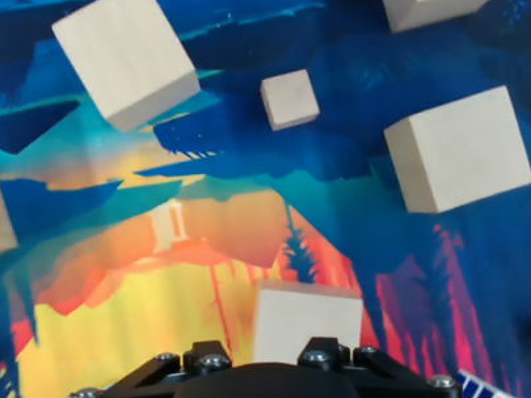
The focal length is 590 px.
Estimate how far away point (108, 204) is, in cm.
39.1
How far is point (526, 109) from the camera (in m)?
0.406
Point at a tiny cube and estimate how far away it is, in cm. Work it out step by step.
Position in the image: (290, 98)
Opposite edges: (281, 75), (297, 125)
Size in pixels = sqrt((297 - 281)^2 + (125 - 75)^2) = 52 px
Actual size: about 3.3 cm
Depth = focal length * actual size / size in pixels = 590 * 3.3 / 52 = 37.4 cm
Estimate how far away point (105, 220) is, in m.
0.390
